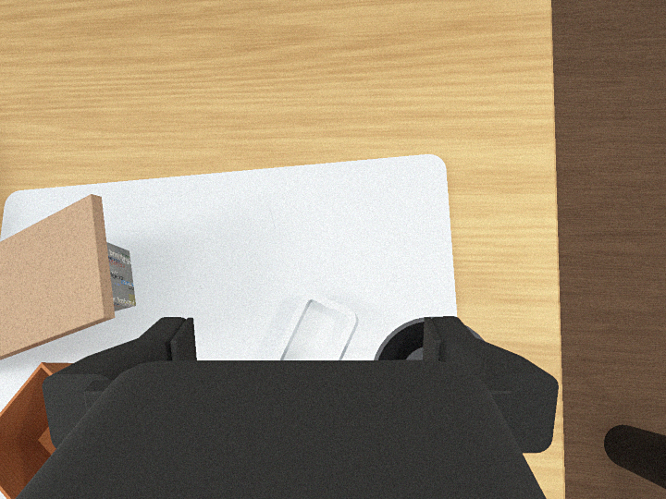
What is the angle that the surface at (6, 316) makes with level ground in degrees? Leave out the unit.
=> 18
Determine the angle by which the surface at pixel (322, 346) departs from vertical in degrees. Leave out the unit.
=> 90
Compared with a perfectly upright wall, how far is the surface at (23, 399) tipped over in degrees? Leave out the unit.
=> 0
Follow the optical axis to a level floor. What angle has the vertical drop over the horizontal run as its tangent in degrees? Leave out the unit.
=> 74
